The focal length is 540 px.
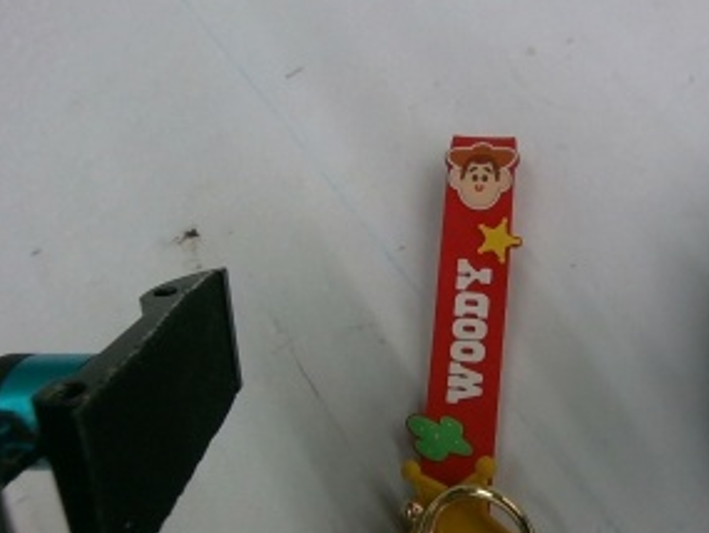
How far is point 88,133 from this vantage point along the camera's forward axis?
0.559 feet

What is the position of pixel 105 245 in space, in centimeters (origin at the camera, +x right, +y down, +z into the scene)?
(-6.7, -0.6, 15.7)

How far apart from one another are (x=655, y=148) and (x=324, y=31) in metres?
0.10

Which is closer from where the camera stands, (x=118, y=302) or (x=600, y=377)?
(x=600, y=377)

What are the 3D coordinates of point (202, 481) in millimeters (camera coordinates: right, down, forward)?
(-35, 51, 132)

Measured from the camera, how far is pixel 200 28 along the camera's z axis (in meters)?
0.18

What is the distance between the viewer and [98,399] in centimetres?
6.7

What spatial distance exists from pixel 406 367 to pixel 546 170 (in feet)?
0.21

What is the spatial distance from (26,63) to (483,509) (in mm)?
188

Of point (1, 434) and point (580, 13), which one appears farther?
point (580, 13)

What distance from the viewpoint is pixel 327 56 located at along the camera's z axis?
165 millimetres

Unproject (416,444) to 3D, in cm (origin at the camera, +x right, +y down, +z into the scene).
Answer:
(1.4, 3.9, 11.9)

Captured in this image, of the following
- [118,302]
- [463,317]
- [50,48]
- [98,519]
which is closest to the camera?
[98,519]

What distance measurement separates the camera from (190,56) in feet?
0.57

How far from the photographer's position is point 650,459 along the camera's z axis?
0.375 feet

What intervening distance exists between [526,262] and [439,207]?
2.7 centimetres

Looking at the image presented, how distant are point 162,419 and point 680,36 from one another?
6.46 inches

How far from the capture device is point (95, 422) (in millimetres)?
66

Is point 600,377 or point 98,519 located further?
point 600,377

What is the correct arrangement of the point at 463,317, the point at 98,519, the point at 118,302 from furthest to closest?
1. the point at 118,302
2. the point at 463,317
3. the point at 98,519

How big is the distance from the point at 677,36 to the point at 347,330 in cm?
12.6

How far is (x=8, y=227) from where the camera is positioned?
0.539 ft

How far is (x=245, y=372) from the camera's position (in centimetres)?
13.8
